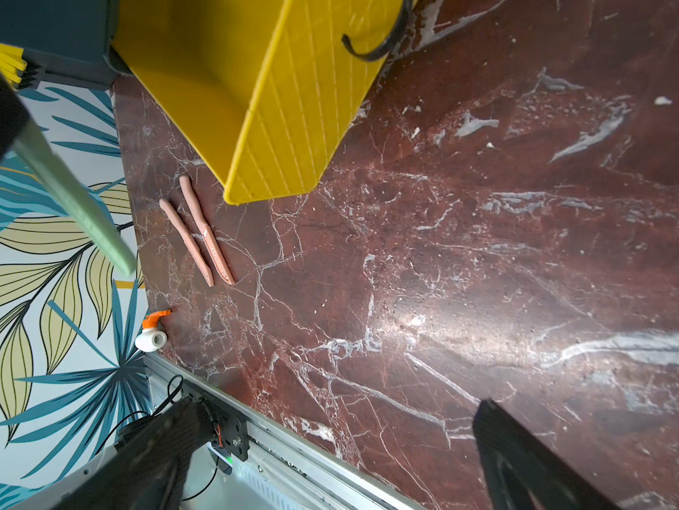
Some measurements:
[request] If you measured straight from the spot at 362,70 to the tabletop near 505,264 with a ruler, what would you get (millimetres)? Return JSON.
[reply] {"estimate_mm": 146}
[request] Distance of the spot at 183,468 from the lens (millimetres)? Return JSON.
[reply] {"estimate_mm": 88}
[request] Give the depth of the spot at 507,353 relative to the camera. (Unit: millimetres) Return JSON.
[reply] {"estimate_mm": 205}
